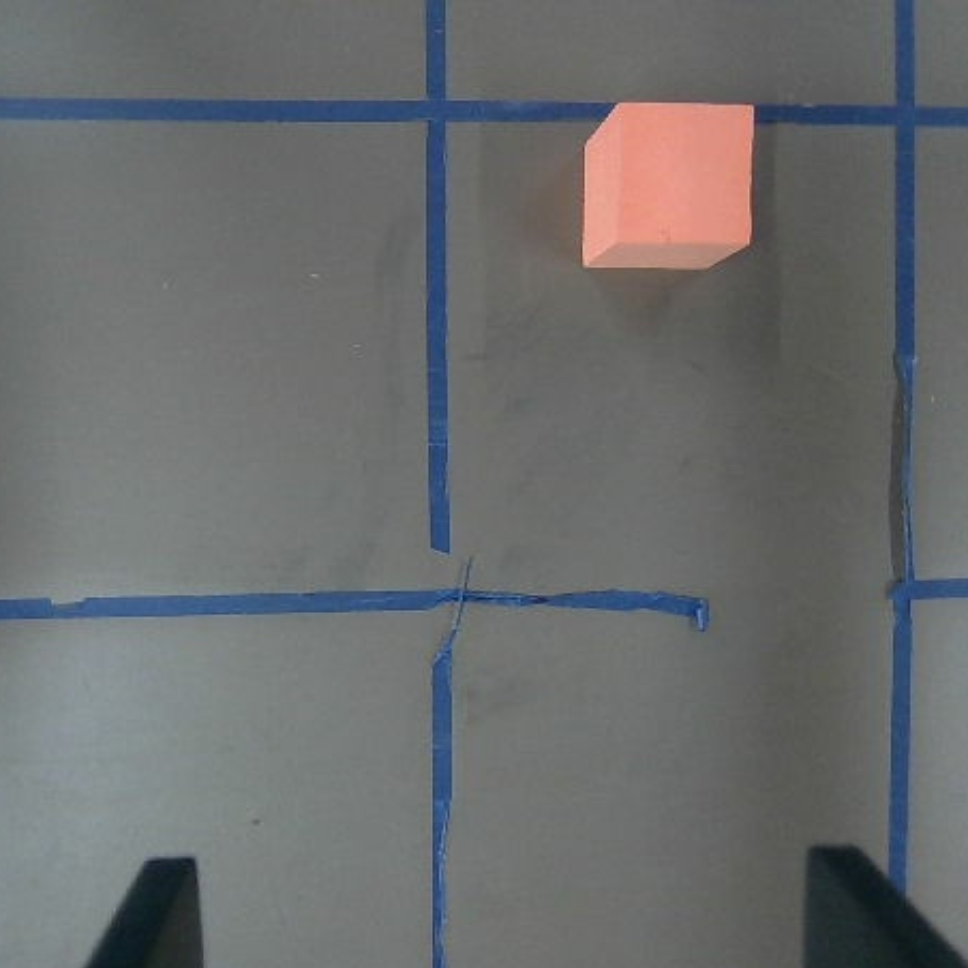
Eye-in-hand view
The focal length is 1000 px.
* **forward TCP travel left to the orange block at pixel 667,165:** 29.1 cm.
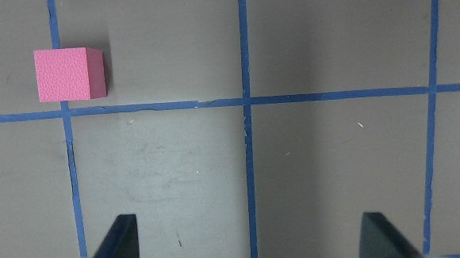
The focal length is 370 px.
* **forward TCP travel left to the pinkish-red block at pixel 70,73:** 27.4 cm.
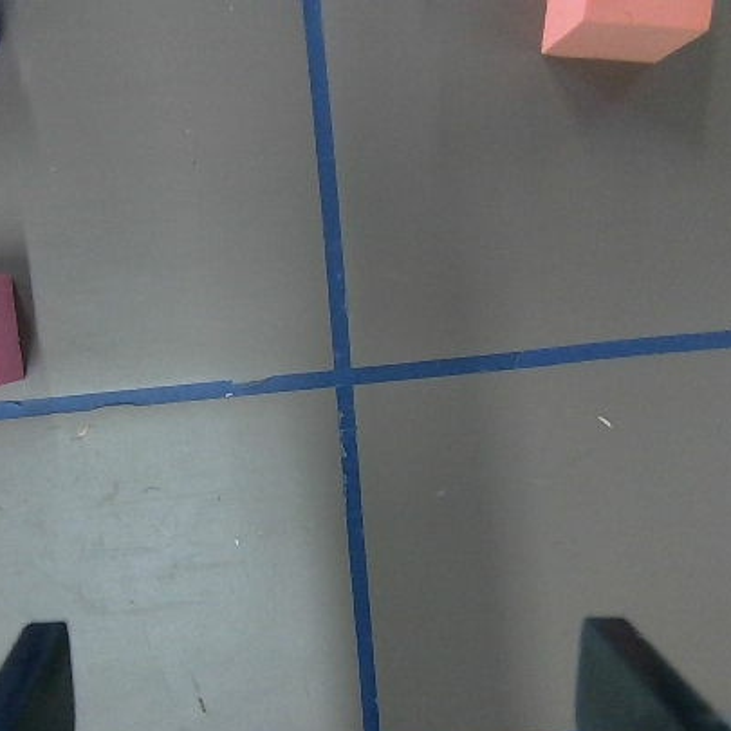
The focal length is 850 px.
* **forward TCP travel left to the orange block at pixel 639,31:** 29.1 cm.
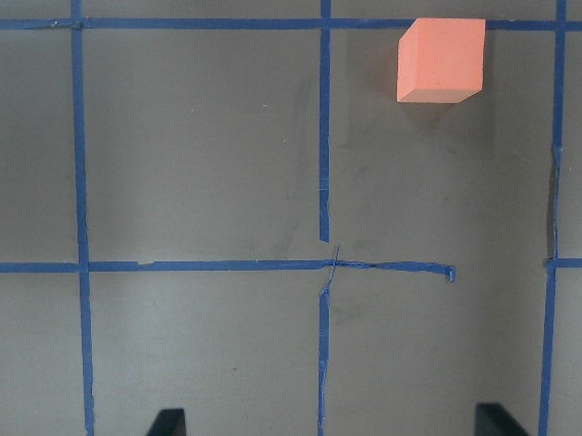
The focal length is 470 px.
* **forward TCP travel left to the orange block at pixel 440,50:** 27.7 cm.
